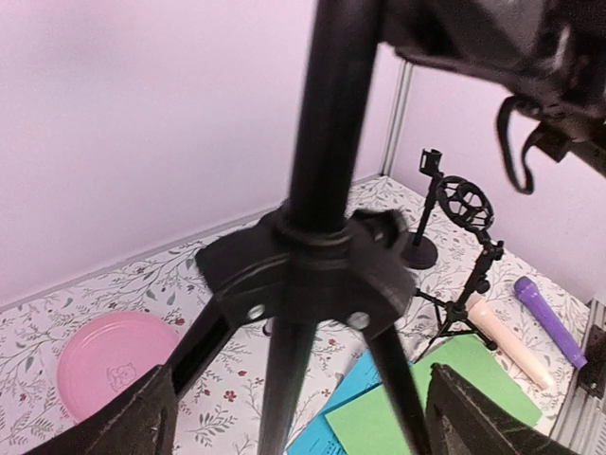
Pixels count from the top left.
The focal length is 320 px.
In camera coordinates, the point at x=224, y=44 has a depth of 49.1 centimetres.
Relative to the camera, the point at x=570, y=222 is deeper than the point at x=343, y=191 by 50.2 centimetres.
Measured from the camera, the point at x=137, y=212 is 54.8 centimetres away.
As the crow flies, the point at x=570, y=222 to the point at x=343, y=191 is 81.3 centimetres.
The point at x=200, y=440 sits 32.2 centimetres from the camera.
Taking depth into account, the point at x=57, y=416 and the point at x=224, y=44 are 63.6 centimetres apart.
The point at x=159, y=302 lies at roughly 49.1 centimetres from the camera.
